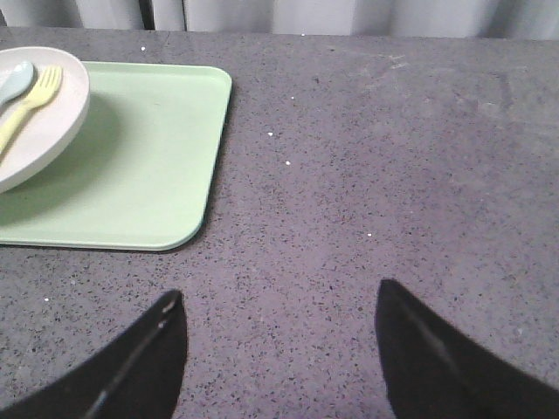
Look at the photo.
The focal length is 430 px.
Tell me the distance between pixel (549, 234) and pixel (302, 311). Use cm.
22.3cm
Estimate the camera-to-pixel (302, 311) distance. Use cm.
31.8cm
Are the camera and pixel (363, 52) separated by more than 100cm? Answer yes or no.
no
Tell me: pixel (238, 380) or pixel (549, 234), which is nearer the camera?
pixel (238, 380)
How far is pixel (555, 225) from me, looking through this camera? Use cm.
37.2cm
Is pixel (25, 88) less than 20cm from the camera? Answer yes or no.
no
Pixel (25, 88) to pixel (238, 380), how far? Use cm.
37.6cm
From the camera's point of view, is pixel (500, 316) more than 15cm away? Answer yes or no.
yes
